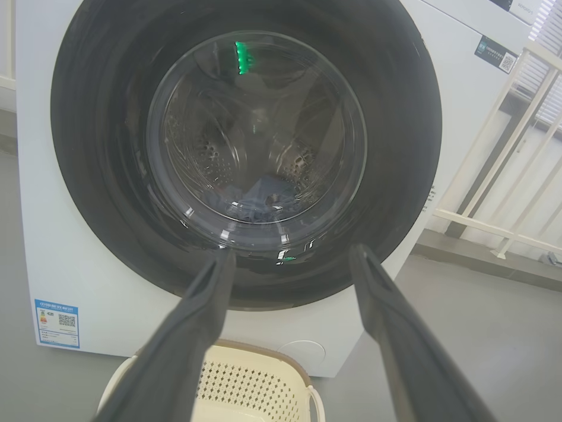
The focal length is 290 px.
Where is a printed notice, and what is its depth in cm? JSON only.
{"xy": [56, 315], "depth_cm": 47.4}
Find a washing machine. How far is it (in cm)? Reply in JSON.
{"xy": [251, 123], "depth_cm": 39.2}
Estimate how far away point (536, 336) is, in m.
1.214
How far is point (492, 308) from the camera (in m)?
1.301
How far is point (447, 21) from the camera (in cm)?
35.2
